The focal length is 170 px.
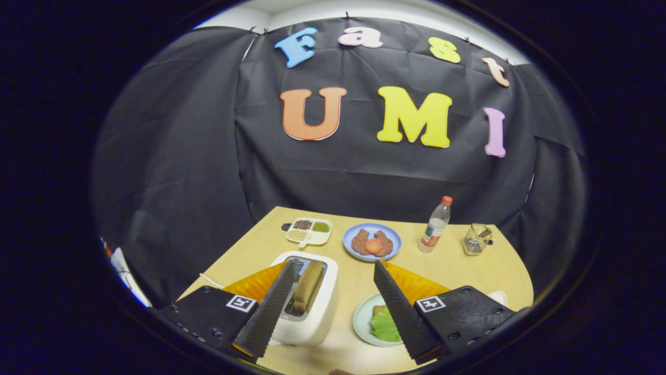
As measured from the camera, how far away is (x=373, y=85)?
602mm

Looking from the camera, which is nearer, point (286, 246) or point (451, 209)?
point (286, 246)

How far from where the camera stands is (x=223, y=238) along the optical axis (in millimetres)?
709

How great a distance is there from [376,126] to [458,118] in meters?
0.433

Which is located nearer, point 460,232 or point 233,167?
point 460,232

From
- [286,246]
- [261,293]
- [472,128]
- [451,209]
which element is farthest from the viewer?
[451,209]

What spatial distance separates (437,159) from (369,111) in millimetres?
411

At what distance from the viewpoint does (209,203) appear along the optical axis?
2.040 feet

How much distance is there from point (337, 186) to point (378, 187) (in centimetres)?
19.6

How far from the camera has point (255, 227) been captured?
0.620m

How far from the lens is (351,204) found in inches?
32.92

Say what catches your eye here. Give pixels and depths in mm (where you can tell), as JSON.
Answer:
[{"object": "wooden table", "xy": [458, 271], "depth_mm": 384}, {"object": "pale green plate", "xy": [362, 321]}, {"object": "white toaster", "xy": [314, 317]}, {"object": "clear bottle", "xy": [435, 225]}, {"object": "blue plate", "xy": [353, 234], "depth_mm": 591}, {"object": "wire holder", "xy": [476, 239]}]

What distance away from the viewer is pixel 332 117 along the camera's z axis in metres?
0.690

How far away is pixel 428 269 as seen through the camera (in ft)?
1.384

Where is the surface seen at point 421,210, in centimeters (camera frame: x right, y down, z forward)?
(43.6, 12.0, 79.2)

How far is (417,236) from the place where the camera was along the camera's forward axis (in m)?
0.601

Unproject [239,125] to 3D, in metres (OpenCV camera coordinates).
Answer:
(-0.498, -0.374, 0.675)

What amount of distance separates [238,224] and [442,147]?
1162 mm
